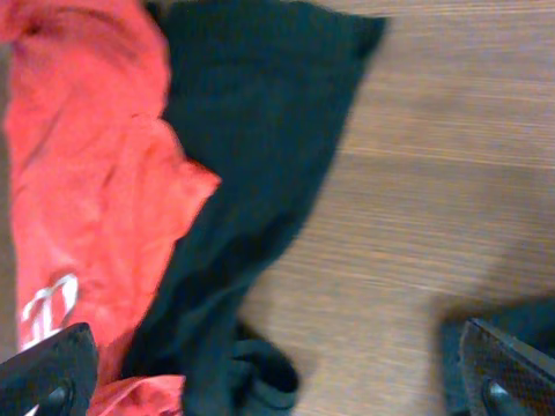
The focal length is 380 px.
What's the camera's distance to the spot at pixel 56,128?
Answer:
34.0 cm
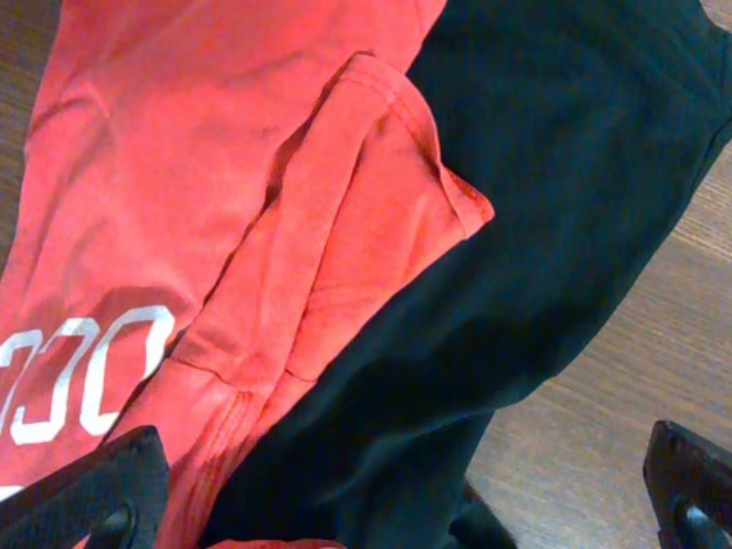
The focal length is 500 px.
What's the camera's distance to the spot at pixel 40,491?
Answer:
7.2 cm
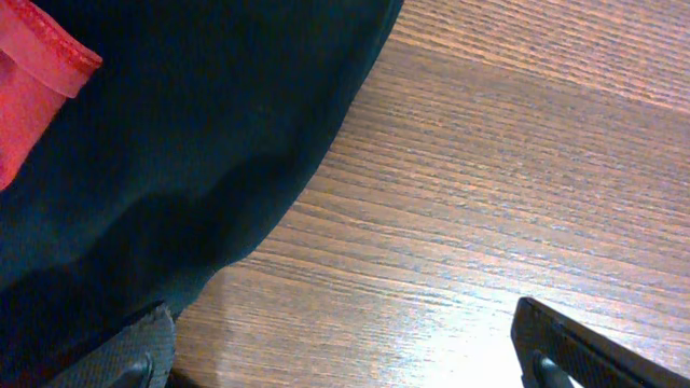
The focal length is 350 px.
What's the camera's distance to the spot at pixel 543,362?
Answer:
8.2 cm
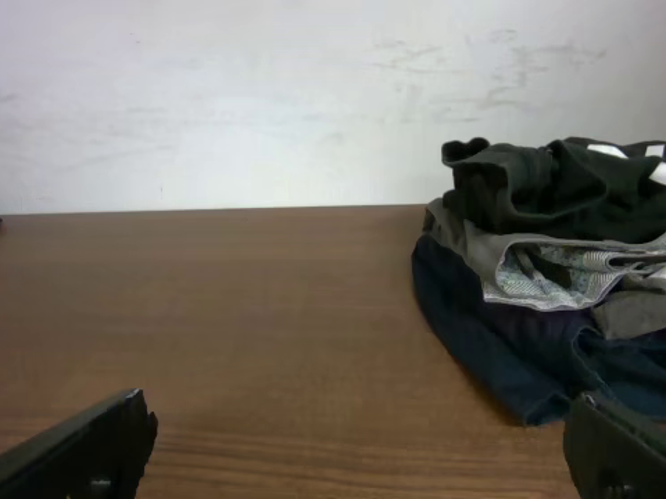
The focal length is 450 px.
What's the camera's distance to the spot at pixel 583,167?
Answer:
28.0 cm
